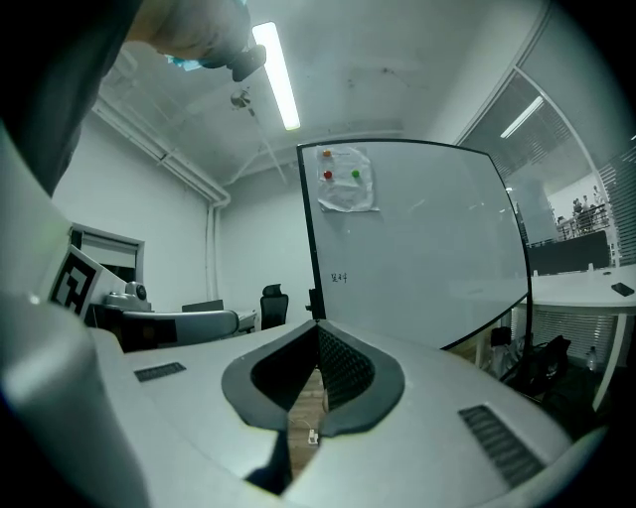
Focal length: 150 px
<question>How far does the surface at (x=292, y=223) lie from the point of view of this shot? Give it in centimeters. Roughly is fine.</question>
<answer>I'd estimate 251 cm.</answer>
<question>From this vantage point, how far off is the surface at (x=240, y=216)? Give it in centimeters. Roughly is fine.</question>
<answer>Close to 260 cm.</answer>
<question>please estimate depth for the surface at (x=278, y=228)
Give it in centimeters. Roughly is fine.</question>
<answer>That's 251 cm.</answer>
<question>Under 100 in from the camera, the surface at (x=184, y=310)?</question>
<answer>yes</answer>
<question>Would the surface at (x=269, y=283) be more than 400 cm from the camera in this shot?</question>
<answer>no</answer>
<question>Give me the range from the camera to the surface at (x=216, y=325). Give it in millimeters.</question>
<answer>110 mm or so.</answer>
